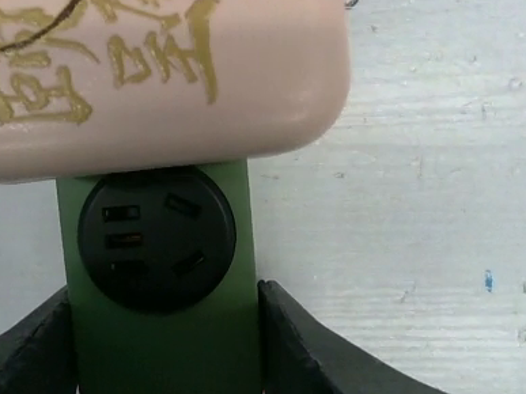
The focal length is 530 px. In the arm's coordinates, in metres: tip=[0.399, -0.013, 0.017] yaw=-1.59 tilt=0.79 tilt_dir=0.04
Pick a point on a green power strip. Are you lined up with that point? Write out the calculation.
Green power strip: pixel (174, 368)
Where the gripper would land if lowered straight down: (173, 291)
Offset right in the image ≈ 0.002 m
Offset up in the image ≈ -0.014 m
Image right, in the arm's axes = (cos(yaw), sin(yaw)) = (cos(-1.59), sin(-1.59)) = (-0.019, -1.000)
Image up, in the arm's axes = (-sin(yaw), cos(yaw)) = (1.000, -0.019)
Move = offset right · image right + offset up · image up = 0.002 · (-0.019, -1.000) + (-0.014) · (1.000, -0.019) = (-0.014, -0.002) m
Target = tip + move = (0.399, -0.013) + (-0.014, -0.002) = (0.385, -0.015) m
Distance to move = √((-0.014)² + (-0.002)²) = 0.014 m
Lined up (within 0.02 m)? 0.014 < 0.02, so yes
